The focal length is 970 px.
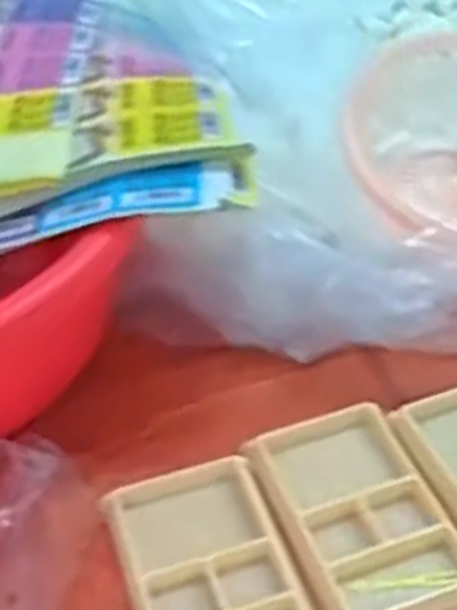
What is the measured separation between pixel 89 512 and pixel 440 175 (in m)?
0.331

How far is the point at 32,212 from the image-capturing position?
49.9cm

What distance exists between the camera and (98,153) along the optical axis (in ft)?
1.630

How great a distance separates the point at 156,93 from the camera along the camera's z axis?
535mm

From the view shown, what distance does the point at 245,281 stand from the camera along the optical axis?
1.822ft

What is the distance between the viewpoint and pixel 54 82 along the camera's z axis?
1.822 feet

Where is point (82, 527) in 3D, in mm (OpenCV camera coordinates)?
(-72, 110, 477)

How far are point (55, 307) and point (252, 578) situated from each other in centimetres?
16.3

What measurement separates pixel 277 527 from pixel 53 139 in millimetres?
231

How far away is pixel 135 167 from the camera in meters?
0.499

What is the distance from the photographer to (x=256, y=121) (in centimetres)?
61.1

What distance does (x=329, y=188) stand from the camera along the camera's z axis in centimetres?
58.3

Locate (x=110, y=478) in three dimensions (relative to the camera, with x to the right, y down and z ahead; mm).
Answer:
(-62, 93, 514)

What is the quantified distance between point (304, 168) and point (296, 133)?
0.027 meters

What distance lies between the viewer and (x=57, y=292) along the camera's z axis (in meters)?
0.483

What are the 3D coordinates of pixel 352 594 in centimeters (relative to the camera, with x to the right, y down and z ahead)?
(5.8, 13.6, 44.4)
